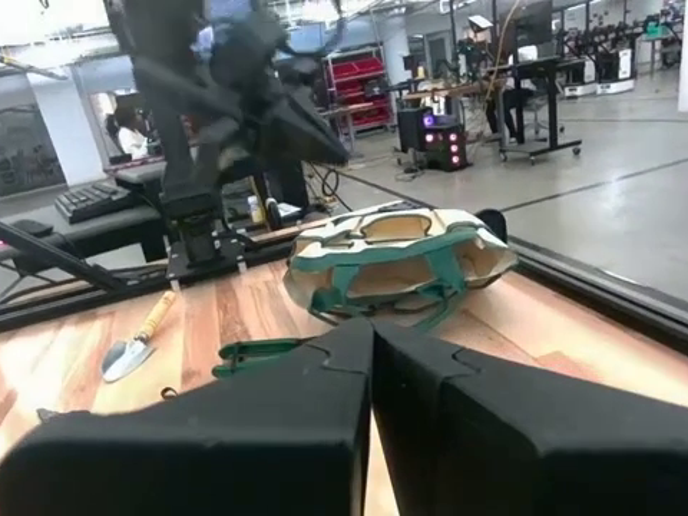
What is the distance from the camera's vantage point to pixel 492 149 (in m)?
5.25

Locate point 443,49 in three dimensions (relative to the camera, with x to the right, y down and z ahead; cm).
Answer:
(106.4, -223.9, 502.9)

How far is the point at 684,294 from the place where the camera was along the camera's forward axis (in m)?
2.07

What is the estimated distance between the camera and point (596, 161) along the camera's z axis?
13.989 feet

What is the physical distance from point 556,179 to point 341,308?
3968 mm

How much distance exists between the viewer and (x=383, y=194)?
420.2cm

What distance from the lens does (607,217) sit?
301.9 cm

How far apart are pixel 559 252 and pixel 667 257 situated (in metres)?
0.49

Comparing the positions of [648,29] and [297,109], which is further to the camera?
[648,29]

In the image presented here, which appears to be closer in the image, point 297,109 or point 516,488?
point 516,488

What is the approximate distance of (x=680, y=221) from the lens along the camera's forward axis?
9.148 feet

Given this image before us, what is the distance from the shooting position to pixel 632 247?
2570 mm

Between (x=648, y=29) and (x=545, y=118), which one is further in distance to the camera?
(x=648, y=29)

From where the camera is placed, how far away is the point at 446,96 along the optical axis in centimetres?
478.1

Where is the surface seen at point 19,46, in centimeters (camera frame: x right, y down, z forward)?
(-300.2, -195.4, 415.5)

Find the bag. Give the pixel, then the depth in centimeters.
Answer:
(397, 265), 48.1 centimeters

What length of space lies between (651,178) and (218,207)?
384.8 centimetres

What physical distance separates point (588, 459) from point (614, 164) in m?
4.71
